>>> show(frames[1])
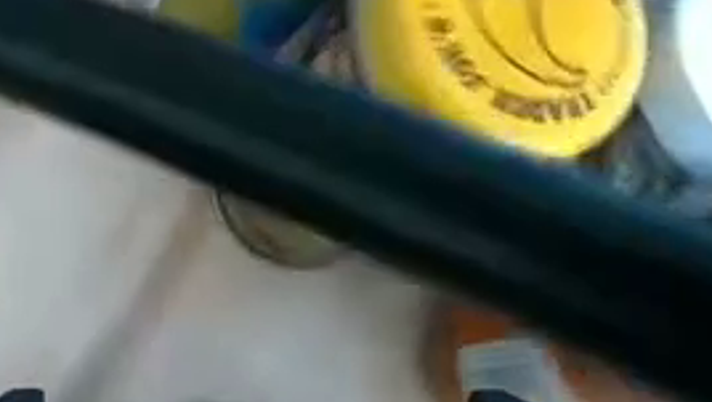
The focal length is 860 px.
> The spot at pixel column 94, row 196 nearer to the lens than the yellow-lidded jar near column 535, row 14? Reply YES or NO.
NO
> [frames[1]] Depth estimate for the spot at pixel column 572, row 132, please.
Close to 0.149 m.
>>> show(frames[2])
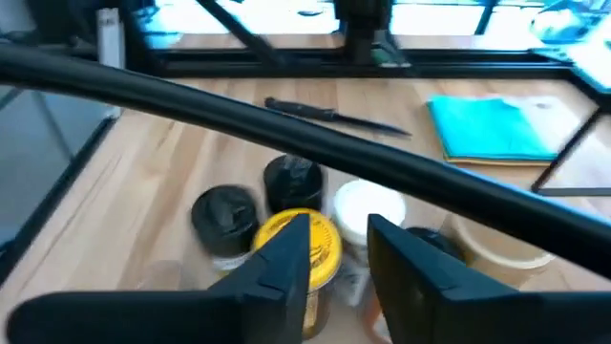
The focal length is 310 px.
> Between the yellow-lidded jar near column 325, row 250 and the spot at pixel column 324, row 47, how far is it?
0.509 m
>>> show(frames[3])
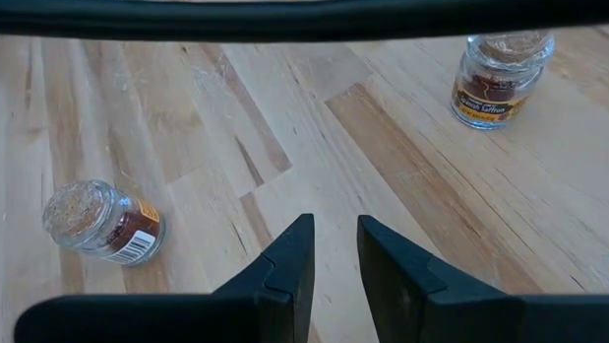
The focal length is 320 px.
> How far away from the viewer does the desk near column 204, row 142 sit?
Maybe 0.246 m.
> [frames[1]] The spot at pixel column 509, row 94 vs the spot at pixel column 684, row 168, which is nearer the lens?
I'd say the spot at pixel column 509, row 94.
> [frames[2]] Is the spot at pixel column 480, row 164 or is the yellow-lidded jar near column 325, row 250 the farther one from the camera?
The spot at pixel column 480, row 164.
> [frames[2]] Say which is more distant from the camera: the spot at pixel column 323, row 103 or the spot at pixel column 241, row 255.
It's the spot at pixel column 323, row 103.
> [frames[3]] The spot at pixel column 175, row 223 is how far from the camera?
0.220 m.
